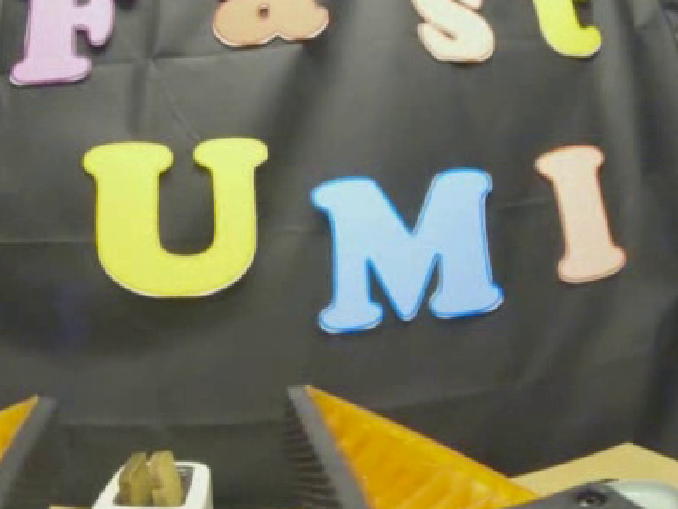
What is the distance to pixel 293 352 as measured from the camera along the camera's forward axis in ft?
3.34

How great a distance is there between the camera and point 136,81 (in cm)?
102.9

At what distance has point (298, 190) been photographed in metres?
1.04

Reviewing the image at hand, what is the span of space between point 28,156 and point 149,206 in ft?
0.94

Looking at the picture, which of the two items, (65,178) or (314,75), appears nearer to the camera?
(65,178)

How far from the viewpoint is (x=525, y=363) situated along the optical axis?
109.5 cm

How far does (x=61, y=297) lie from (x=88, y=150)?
1.094 feet

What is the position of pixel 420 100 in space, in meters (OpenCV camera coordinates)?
(0.180, -0.346, 1.101)

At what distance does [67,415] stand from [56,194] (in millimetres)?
493

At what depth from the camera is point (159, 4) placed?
106.6 cm

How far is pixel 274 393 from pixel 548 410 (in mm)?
588

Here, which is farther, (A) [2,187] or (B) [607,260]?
(B) [607,260]

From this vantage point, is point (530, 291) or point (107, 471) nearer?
point (107, 471)

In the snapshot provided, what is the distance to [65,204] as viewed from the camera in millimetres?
956

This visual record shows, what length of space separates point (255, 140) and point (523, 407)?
83.6 centimetres

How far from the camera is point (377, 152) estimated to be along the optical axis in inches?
42.23

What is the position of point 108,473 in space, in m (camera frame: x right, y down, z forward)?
(-0.401, 0.503, 0.945)

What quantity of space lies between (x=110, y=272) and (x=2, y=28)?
711 mm

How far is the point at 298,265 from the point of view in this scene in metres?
1.03

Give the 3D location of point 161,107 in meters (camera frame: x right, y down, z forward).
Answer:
(-0.348, -0.332, 1.026)

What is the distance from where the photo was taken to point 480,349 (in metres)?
1.08
